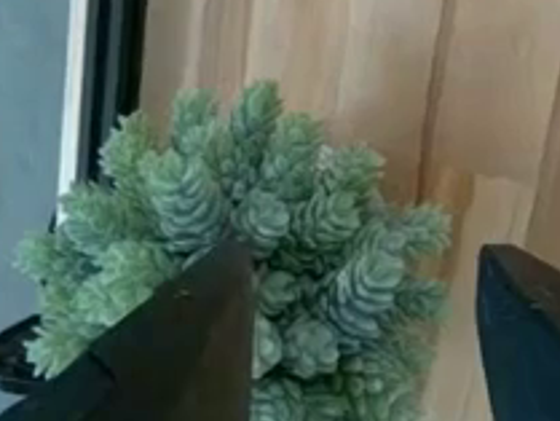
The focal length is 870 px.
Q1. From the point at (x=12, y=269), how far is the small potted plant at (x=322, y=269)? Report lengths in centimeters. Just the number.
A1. 139

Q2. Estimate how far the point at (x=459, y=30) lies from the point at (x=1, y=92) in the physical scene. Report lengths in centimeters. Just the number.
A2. 128

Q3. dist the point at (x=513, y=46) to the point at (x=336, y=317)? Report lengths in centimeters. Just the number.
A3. 14

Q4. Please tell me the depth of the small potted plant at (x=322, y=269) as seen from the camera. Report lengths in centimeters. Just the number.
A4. 28

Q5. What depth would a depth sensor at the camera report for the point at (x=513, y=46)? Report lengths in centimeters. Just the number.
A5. 33

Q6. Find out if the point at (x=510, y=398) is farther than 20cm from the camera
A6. No.

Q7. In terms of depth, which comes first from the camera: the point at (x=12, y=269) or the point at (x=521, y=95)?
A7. point at (x=521, y=95)

